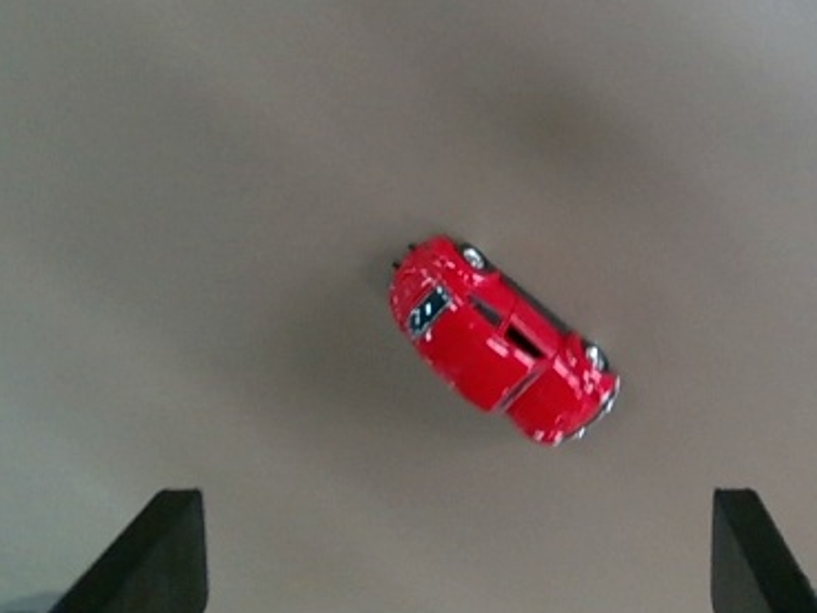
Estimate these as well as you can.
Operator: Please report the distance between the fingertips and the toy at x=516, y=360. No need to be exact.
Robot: ~18 cm
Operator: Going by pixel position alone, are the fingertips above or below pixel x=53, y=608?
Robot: above
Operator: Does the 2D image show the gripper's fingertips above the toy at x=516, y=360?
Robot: no
